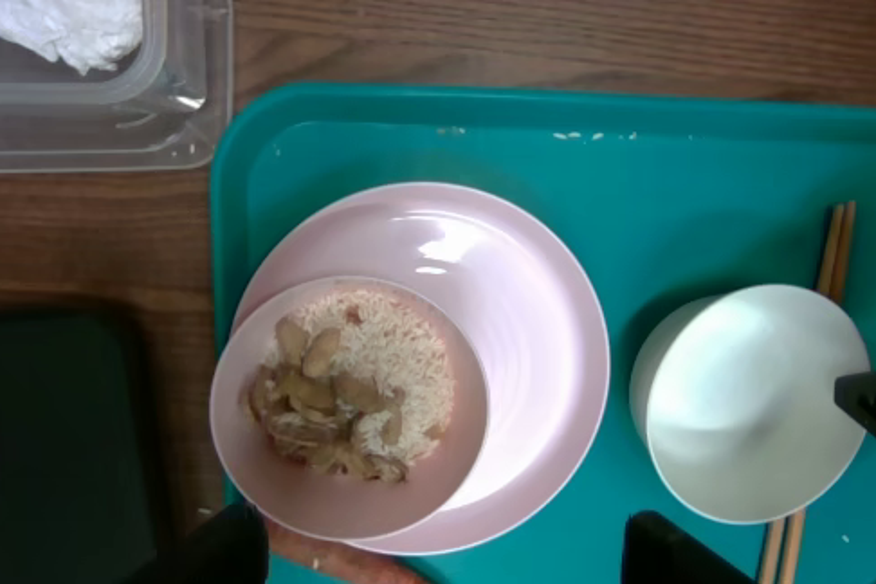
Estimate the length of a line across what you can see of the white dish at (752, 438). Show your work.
Real size: about 11.4 cm
Edges: (728, 295), (781, 515)
Apparent size = sqrt((781 - 728)^2 + (515 - 295)^2) = 226 px
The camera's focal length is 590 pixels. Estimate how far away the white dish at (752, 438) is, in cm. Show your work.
Distance = focal length * real size / apparent size = 590 * 11.4 / 226 = 29.8 cm
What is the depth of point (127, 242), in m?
0.278
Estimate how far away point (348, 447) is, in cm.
27.4
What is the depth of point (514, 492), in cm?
31.2
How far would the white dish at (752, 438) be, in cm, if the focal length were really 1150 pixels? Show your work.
Distance = focal length * real size / apparent size = 1150 * 11.4 / 226 = 58.0 cm
